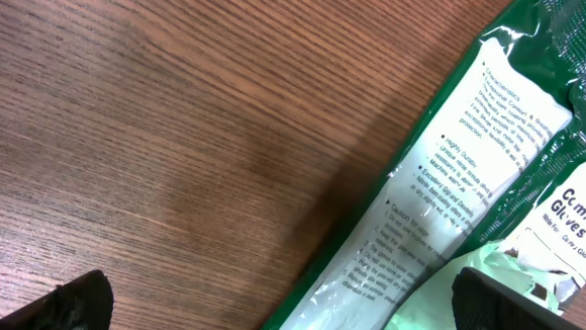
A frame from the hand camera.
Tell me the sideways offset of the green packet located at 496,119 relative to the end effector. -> Right by 0.093 m.
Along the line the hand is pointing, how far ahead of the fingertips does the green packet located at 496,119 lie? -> 0.068 m.
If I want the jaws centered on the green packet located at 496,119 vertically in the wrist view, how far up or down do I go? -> Up by 0.031 m.
